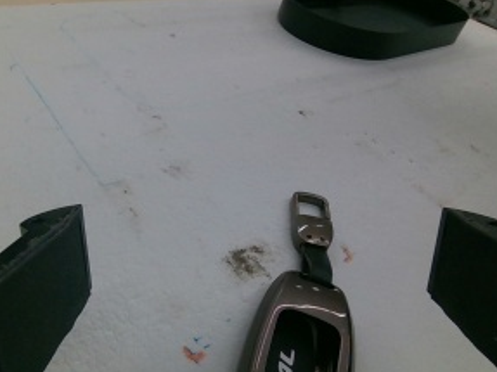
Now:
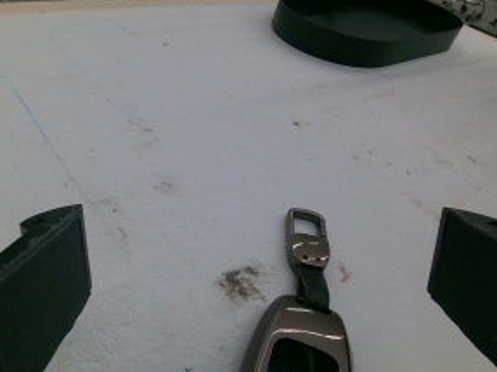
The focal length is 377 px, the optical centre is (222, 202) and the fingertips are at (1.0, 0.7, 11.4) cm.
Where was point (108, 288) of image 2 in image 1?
[120, 263]
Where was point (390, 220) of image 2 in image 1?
[393, 205]
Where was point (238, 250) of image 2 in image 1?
[244, 230]
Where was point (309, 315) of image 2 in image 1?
[312, 291]
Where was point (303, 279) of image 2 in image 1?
[308, 257]
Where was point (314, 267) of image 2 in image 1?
[318, 246]
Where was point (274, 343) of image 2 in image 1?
[279, 314]
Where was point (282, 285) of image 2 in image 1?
[286, 263]
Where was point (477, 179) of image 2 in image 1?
[478, 167]
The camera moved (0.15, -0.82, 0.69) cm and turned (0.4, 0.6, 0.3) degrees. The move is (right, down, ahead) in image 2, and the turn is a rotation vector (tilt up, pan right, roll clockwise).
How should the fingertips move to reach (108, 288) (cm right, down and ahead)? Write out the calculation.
In image 1: (120, 263)
Lens distortion: small
Corrected for the turn = (120, 263) rotated by (-0.4, -0.6, -0.3) degrees = (116, 266)
Shift in y = 266 - 288 = -22 px
Pixels from centre = 266 - 202 = 64 px
Depth = (focal length × move down - pixels from centre × move ahead) / shift = (377 × (-0.82) - 64 × 0.69) / (-22) = (-309.14 - 44.16) / (-22) = -353.3 / (-22) = 16.1 cm
Right of the camera = (x - centre x) × depth / focal length = (108 - 222) × 16.1 / 377 = -4.9 cm
Down from the camera = (y - centre y) × depth / focal length = (288 - 202) × 16.1 / 377 = 3.7 cm
Offset = (right, down, depth) - fingertips = (-4.9, 3.7, 16.1) - (1.0, 0.7, 11.4) = (-5.9, 3.0, 4.7) cm
If I closed now, would that point be between the fingertips? no
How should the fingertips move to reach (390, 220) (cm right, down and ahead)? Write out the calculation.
In image 1: (393, 205)
Lens distortion: small
Corrected for the turn = (393, 205) rotated by (-0.4, -0.6, -0.3) degrees = (388, 207)
Shift in y = 207 - 220 = -13 px
Pixels from centre = 207 - 202 = 5 px
Depth = (focal length × move down - pixels from centre × move ahead) / shift = (377 × (-0.82) - 5 × 0.69) / (-13) = (-309.14 - 3.45) / (-13) = -312.59 / (-13) = 24.0 cm
Right of the camera = (x - centre x) × depth / focal length = (390 - 222) × 24.0 / 377 = 10.7 cm
Down from the camera = (y - centre y) × depth / focal length = (220 - 202) × 24.0 / 377 = 1.1 cm
Offset = (right, down, depth) - fingertips = (10.7, 1.1, 24.0) - (1.0, 0.7, 11.4) = (9.7, 0.4, 12.6) cm
If I closed now, would that point be between the fingertips? no
